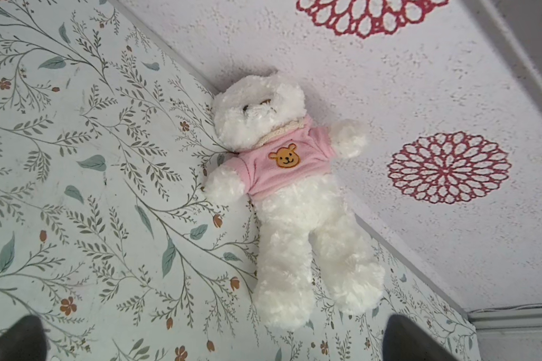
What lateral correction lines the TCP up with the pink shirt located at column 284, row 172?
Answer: Lining my fingers up with the pink shirt located at column 284, row 172 takes a sideways move of 82 millimetres to the right.
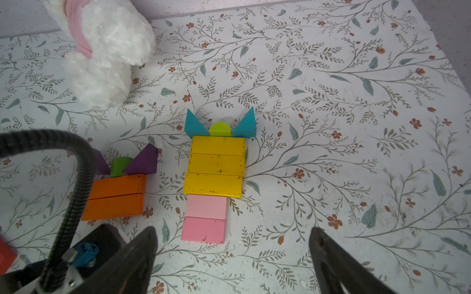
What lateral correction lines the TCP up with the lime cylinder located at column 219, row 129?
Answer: Lining my fingers up with the lime cylinder located at column 219, row 129 takes a sideways move of 24 millimetres to the left.
